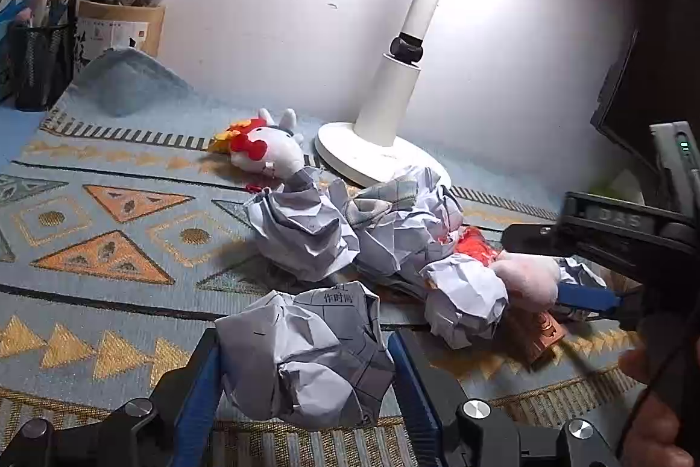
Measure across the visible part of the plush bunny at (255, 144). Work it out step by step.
True size ≈ 7.6 cm
Opposite edges: (210, 144), (300, 144)
Size in the image = 300 - 210 = 90 px
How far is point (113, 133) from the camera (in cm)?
30.7
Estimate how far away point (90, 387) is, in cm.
13.2
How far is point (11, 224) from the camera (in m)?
0.185
